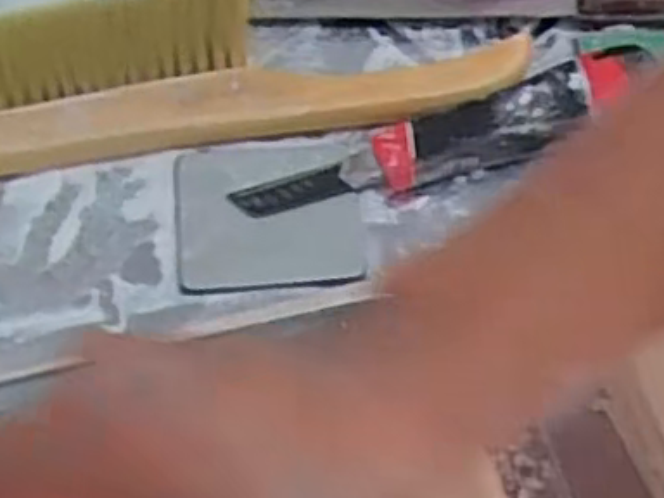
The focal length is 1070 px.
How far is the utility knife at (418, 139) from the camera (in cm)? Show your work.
Edge pixels: (241, 211), (652, 57)
Real span parallel to the image plane ≈ 20.6 cm
Span in the image = √((652 − 241)² + (211 − 57)²) = 439 px
Depth = focal length × real span / span in the image = 1070 × 20.6 / 439 = 50.2 cm
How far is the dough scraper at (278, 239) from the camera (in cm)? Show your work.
Edge pixels: (175, 220), (362, 220)
Real span parallel to the image plane ≈ 8.7 cm
Span in the image = 362 − 175 = 187 px
Depth = focal length × real span / span in the image = 1070 × 8.7 / 187 = 49.8 cm
